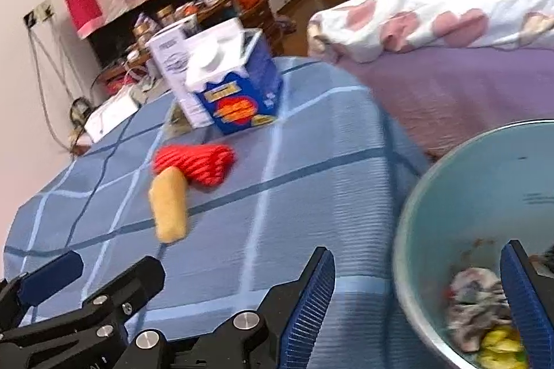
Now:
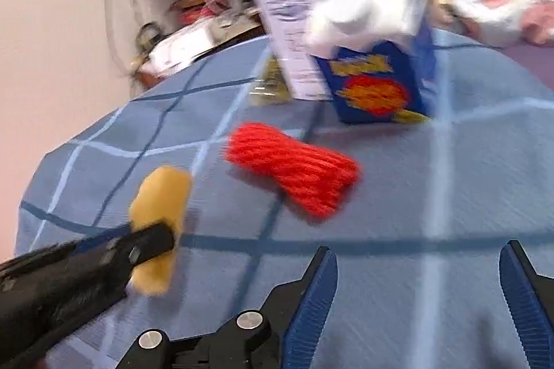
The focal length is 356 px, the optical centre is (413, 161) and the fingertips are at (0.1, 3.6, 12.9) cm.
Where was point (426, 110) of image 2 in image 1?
[271, 112]
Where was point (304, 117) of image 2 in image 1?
[200, 138]
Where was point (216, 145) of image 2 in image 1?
[145, 169]
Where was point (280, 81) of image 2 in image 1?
[183, 117]
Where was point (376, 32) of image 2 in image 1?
[224, 67]
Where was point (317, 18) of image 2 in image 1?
[191, 67]
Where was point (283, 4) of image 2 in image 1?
[173, 62]
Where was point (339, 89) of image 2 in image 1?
[215, 112]
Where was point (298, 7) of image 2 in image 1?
[182, 62]
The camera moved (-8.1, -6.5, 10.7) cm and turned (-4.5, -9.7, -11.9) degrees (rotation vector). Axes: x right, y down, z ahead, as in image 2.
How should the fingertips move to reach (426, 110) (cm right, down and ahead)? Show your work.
Same point in image 1: (271, 112)
Lens distortion: too large to triangulate
Depth ≈ 25.1 cm
Right of the camera = (x − centre x) × depth ÷ focal length = (426 − 413) × 25.1 ÷ 356 = 0.9 cm
Down from the camera = (y − centre y) × depth ÷ focal length = (110 − 161) × 25.1 ÷ 356 = -3.6 cm
From the fingertips = (right, down, depth) − fingertips = (0.9, -3.6, 25.1) − (0.1, 3.6, 12.9) = (0.8, -7.2, 12.2) cm
Between the fingers? no
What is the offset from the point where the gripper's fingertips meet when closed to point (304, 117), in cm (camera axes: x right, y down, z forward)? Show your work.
Same point in image 1: (200, 138)
Lens distortion: too large to triangulate
Depth ≈ 28.8 cm
Right of the camera ≈ -9.2 cm
Down from the camera ≈ -3.7 cm
From the fingertips = (right, down, depth) − fingertips = (-9.2, -3.7, 28.8) − (0.1, 3.6, 12.9) = (-9.3, -7.3, 15.9) cm
Between the fingers? no
